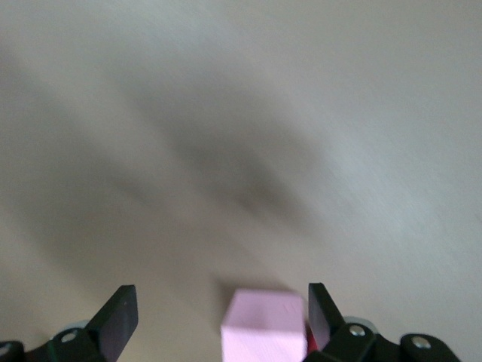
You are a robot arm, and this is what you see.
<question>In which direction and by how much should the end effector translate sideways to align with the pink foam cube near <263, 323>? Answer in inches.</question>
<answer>1.1 in to the right</answer>
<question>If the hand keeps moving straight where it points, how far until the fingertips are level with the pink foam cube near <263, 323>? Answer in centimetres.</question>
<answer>4.4 cm</answer>
